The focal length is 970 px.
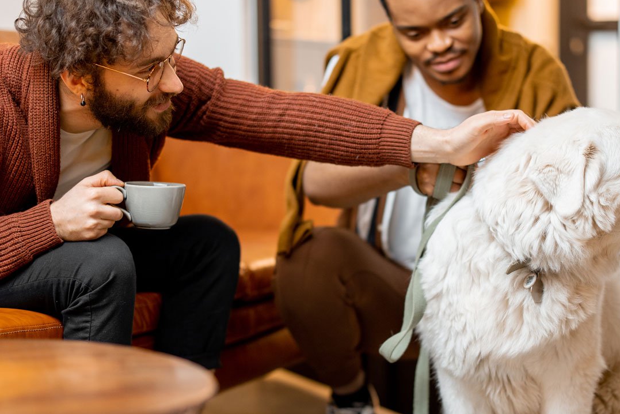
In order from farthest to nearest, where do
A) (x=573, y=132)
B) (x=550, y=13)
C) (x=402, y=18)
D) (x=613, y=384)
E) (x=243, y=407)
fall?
(x=550, y=13), (x=243, y=407), (x=402, y=18), (x=613, y=384), (x=573, y=132)

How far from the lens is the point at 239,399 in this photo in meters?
3.38

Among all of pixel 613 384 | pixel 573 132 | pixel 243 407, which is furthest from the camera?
pixel 243 407

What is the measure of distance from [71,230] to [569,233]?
89 centimetres

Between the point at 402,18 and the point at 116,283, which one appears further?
the point at 402,18

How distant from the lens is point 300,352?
2.86 m

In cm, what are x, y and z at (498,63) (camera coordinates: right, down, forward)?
(46, -35, 238)

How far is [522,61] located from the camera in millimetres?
2379

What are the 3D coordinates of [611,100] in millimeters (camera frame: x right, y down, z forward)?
(1735, -614, 5574)

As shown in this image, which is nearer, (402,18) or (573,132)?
(573,132)

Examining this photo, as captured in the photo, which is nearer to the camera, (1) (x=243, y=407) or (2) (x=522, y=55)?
(2) (x=522, y=55)

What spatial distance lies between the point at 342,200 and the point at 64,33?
855 mm

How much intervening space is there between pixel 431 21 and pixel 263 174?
3.49 feet

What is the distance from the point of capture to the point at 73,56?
5.88ft

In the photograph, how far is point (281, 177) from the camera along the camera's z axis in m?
3.22

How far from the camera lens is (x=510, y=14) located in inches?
205

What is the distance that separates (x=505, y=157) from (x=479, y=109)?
0.71 m

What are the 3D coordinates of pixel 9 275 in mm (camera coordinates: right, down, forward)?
(-566, 130, 1850)

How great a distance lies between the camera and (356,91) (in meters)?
2.47

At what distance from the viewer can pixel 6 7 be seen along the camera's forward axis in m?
3.44

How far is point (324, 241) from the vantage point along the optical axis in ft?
8.10

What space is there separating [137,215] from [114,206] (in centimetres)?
8

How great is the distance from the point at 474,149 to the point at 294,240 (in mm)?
748
